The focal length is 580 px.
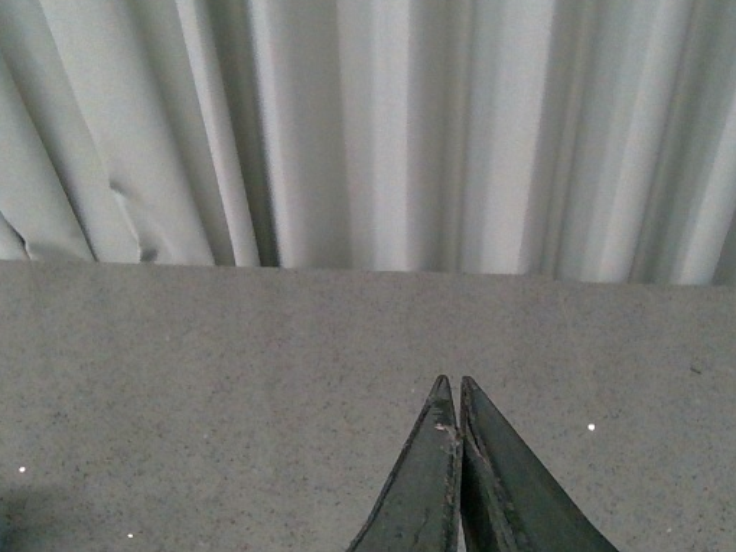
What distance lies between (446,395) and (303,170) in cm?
58.2

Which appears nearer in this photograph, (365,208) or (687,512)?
(687,512)

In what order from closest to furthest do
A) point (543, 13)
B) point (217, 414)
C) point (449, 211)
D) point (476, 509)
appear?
point (476, 509), point (217, 414), point (543, 13), point (449, 211)

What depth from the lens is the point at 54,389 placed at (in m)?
0.53

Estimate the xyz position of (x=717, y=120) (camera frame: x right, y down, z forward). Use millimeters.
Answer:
(361, -161, 570)

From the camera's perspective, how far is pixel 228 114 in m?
0.61

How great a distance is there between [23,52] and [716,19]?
0.70 metres

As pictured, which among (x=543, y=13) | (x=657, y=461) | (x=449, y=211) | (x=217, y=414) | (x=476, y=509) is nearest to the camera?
(x=476, y=509)

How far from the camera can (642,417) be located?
0.47m

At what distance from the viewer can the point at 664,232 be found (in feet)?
2.17

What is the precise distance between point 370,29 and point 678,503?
49.7 centimetres

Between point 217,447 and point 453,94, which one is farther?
point 453,94

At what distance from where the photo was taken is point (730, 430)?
455 mm

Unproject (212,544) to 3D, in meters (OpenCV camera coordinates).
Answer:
(-0.103, 0.179, 0.390)

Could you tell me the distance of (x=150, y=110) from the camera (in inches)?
23.78

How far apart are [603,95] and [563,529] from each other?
2.018ft

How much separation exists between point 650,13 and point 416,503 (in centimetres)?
58.8

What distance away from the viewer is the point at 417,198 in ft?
2.13

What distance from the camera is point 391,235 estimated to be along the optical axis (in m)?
0.69

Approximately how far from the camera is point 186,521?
0.41 meters

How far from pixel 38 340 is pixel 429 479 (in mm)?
616

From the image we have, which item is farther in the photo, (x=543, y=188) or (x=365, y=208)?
(x=365, y=208)

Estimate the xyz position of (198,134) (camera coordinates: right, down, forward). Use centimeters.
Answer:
(-18.6, -15.6, 63.5)
